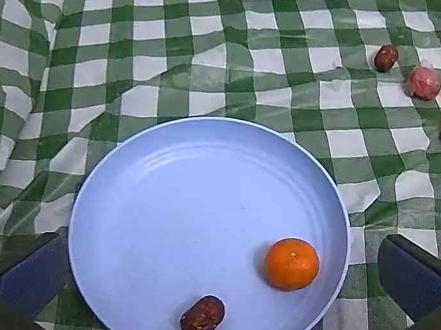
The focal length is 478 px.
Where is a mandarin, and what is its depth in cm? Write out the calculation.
Pixel: (292, 264)
Opposite edges: (265, 256), (318, 274)
Size in the image = sqrt((318 - 265)^2 + (274 - 256)^2) = 56 px
Actual size: about 3.8 cm
Distance = focal length * actual size / size in the image = 478 * 3.8 / 56 = 32.4 cm
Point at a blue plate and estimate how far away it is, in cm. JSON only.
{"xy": [177, 181], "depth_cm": 36.6}
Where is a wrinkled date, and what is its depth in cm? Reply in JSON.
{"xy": [203, 316], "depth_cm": 28.4}
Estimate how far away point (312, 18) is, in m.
0.50
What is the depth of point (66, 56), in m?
0.47
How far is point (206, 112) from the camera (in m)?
0.42
